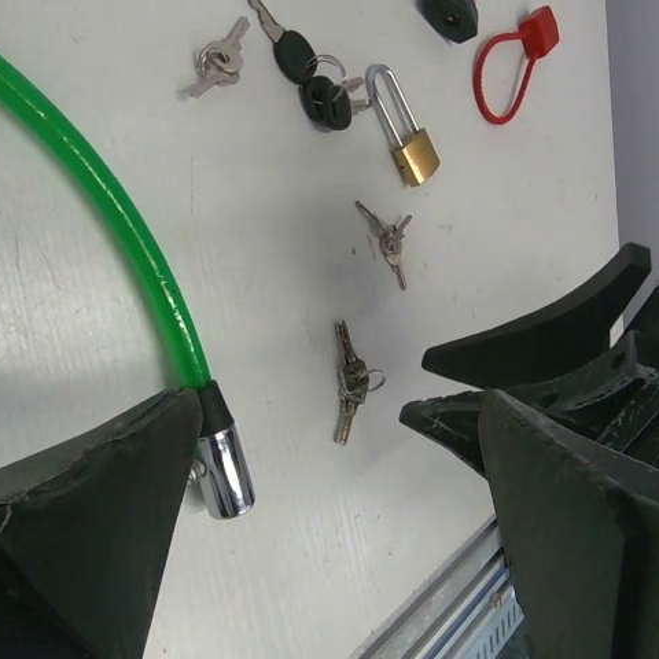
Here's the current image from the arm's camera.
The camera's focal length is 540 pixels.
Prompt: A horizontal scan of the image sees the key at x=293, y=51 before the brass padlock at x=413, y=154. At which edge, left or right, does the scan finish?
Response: right

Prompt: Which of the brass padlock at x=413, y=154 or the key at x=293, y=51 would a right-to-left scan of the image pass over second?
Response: the key

